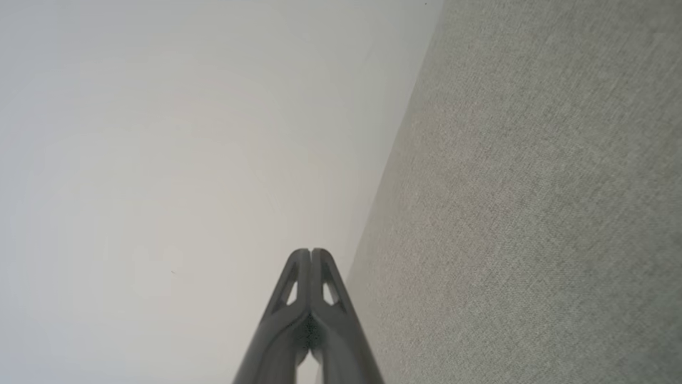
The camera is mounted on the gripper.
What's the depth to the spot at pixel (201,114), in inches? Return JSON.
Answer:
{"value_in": 21.7}
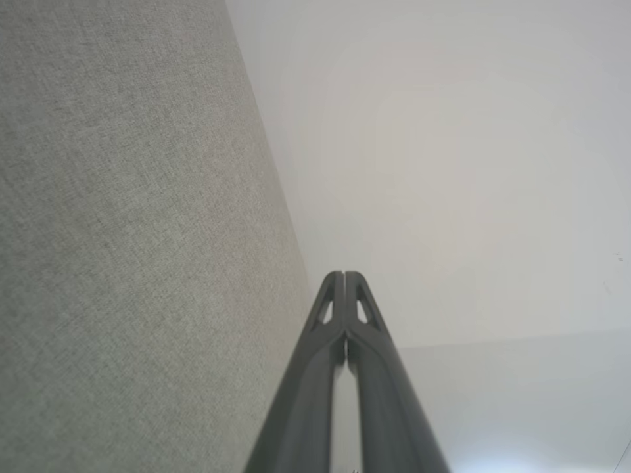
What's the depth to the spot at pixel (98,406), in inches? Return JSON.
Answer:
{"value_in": 6.2}
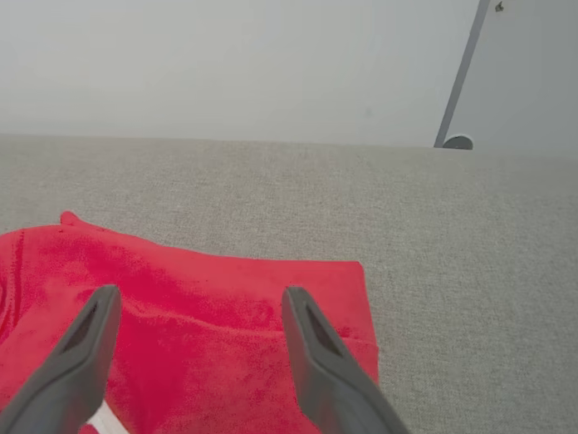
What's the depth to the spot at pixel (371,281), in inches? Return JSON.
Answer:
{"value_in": 11.4}
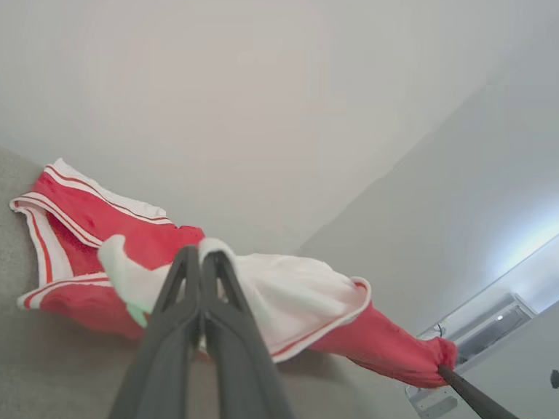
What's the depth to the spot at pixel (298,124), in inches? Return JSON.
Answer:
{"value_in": 25.2}
